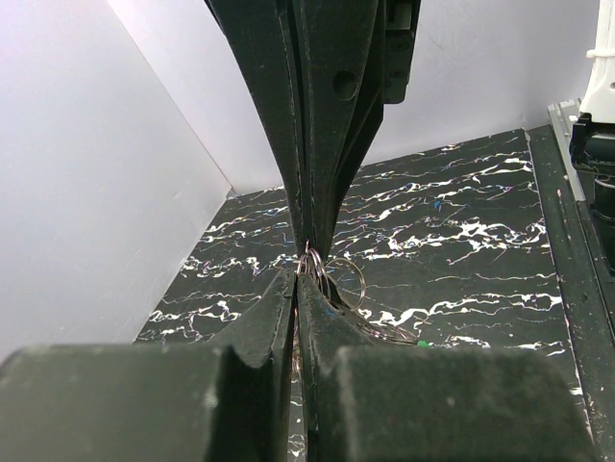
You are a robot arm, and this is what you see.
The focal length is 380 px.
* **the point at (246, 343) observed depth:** 0.078 meters
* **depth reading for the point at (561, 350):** 0.378 meters
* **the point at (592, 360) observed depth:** 0.367 meters
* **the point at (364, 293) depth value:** 0.545 meters
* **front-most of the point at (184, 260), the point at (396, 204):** The point at (396, 204)
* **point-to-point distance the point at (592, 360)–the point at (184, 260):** 0.756 meters
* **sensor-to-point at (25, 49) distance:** 0.627 meters
